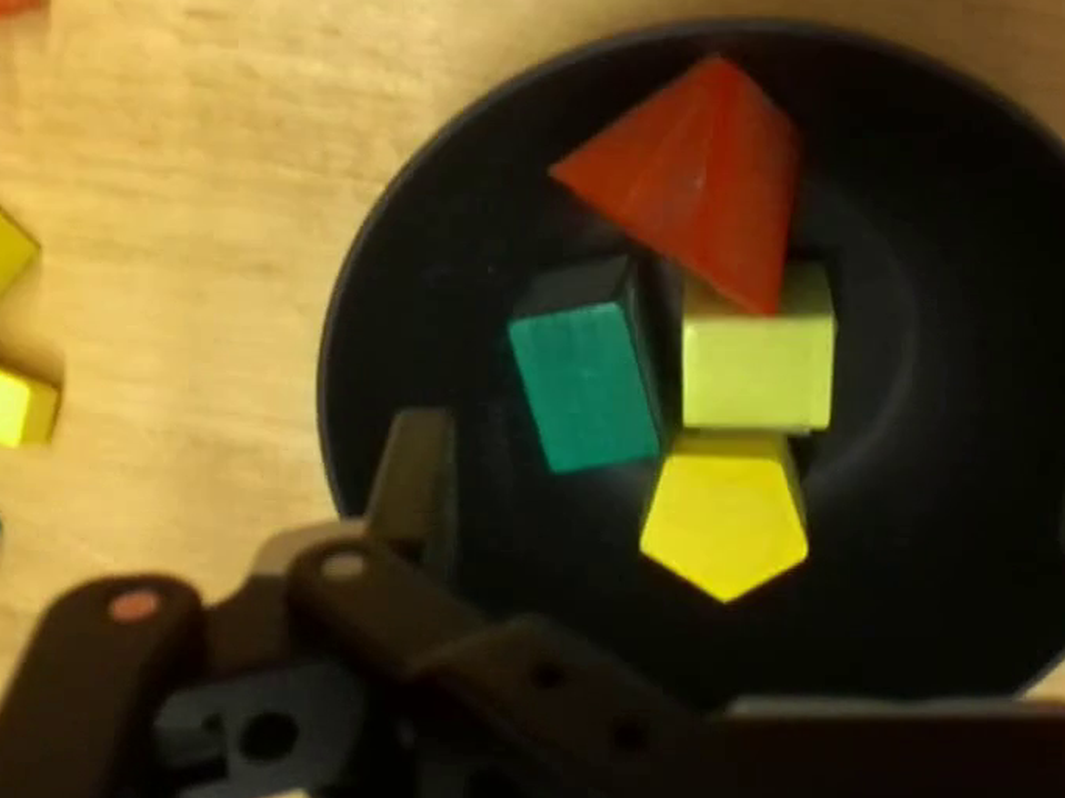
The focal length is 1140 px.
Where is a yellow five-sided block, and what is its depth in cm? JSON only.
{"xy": [728, 516], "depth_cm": 26.2}
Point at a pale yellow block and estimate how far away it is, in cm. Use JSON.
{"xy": [758, 365], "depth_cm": 25.8}
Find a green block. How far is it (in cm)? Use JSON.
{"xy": [585, 382], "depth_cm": 25.7}
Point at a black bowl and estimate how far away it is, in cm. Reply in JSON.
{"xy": [967, 335], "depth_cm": 27.0}
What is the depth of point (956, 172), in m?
0.24
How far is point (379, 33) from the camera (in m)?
0.28
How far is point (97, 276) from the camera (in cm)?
30.9
